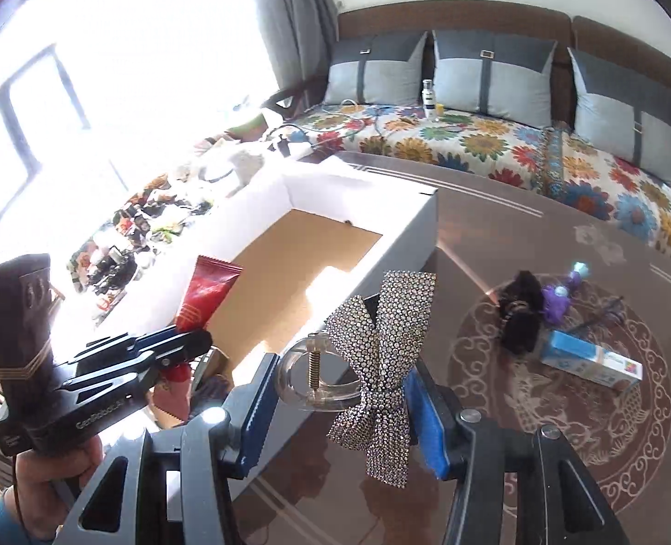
Q: If you stretched a string from the flowered sofa at x=496, y=141 straight to the black scrunchie at x=520, y=312, how long would it be? Roughly is fine. Write numbers in words.
A: seven hundred seventy-six millimetres
Q: Find which of point x=155, y=188 and the purple trinket at x=560, y=302 lies farther from the camera.
A: point x=155, y=188
Q: How far is the box at x=381, y=201 located from the purple trinket at x=560, y=302? Roughly is fine. Write numbers in words.
A: two hundred eighty-six millimetres
Q: I want to know how far point x=481, y=321 is from the camera. Roughly is fine. Write numbers in words.
A: three hundred eleven millimetres
Q: Quick one: depth of the packet at x=205, y=294? Roughly is fine. Write numbers in words.
A: one hundred ninety-two millimetres
Q: For the log: distance between the packet at x=205, y=294 and point x=482, y=299? Roughly is fine. Write numbers in words.
A: three hundred sixteen millimetres
Q: What's the 3D distance point x=155, y=188 to point x=576, y=258? Roughly is fine. Write numbers in words.
A: one thousand four hundred fifty-one millimetres
Q: How much distance separates the camera from the box at x=381, y=201? Roughly is fine. Write numbers in words.
A: four hundred three millimetres
